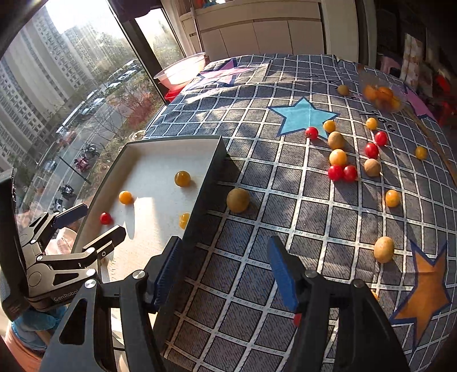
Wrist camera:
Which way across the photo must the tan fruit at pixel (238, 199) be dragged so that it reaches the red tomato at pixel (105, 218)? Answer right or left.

Left

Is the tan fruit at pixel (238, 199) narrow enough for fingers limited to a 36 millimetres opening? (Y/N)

Y

